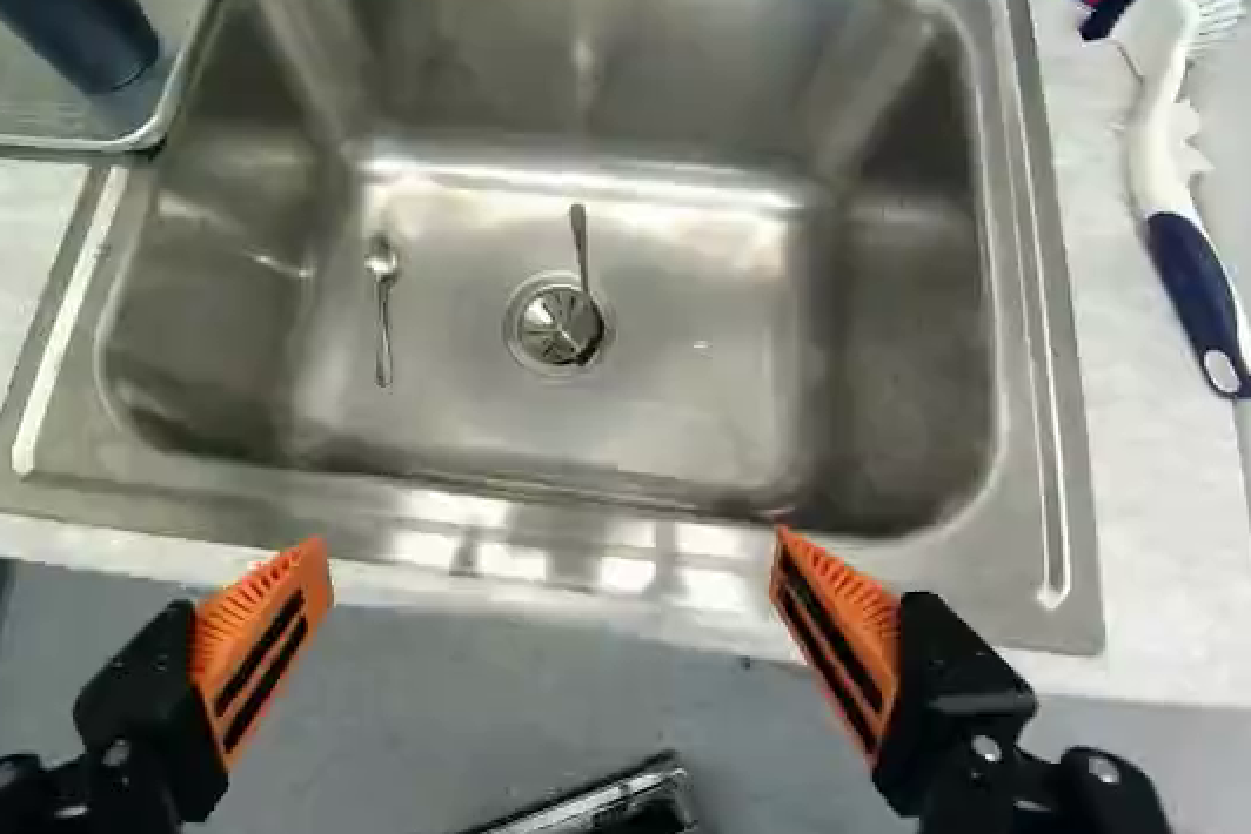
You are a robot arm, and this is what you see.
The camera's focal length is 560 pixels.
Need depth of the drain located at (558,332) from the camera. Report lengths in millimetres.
Roughly 576 millimetres

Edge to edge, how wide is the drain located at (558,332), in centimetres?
Roughly 11.2 centimetres

